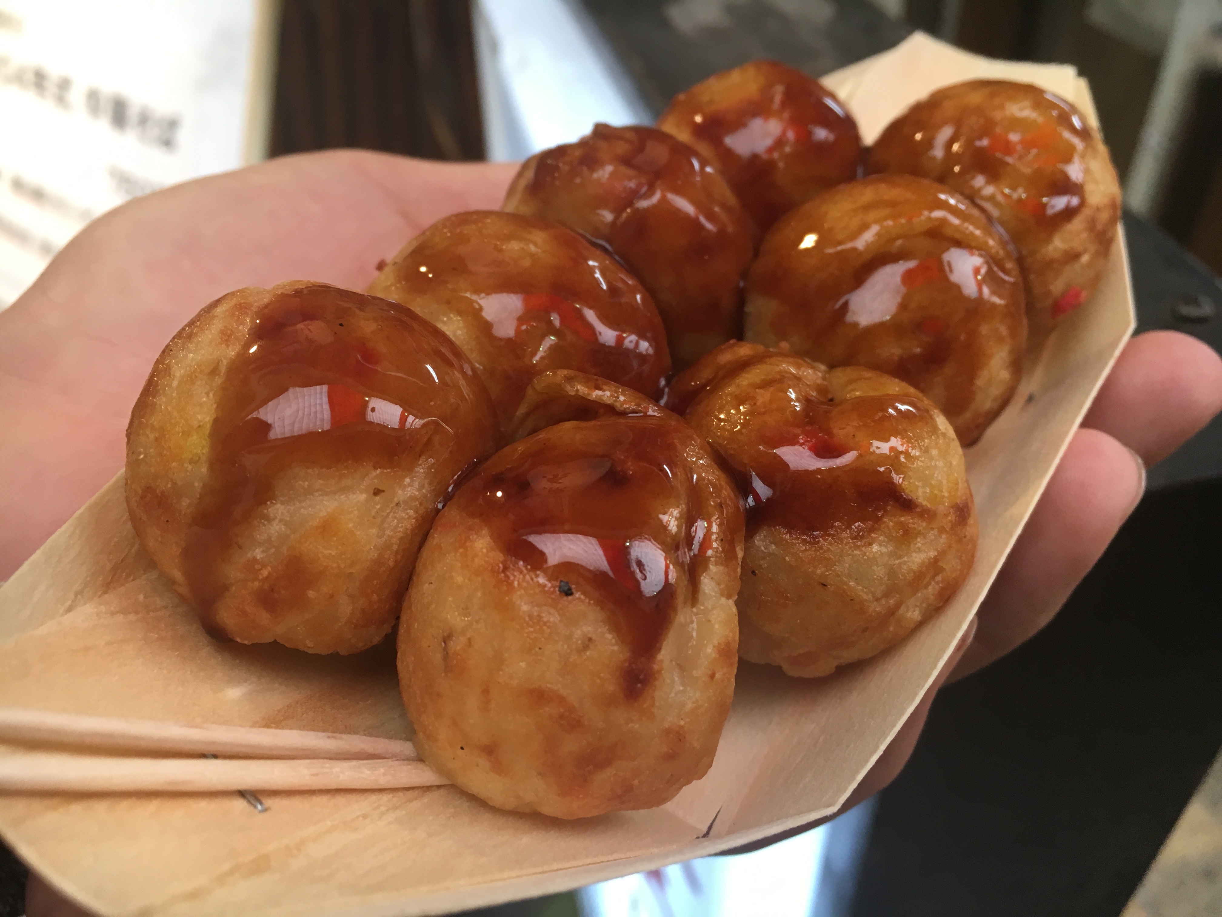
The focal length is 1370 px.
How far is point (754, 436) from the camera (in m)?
0.17
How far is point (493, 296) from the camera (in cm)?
17.9
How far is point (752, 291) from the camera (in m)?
0.20
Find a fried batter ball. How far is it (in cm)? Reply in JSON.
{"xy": [578, 616], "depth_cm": 15.0}
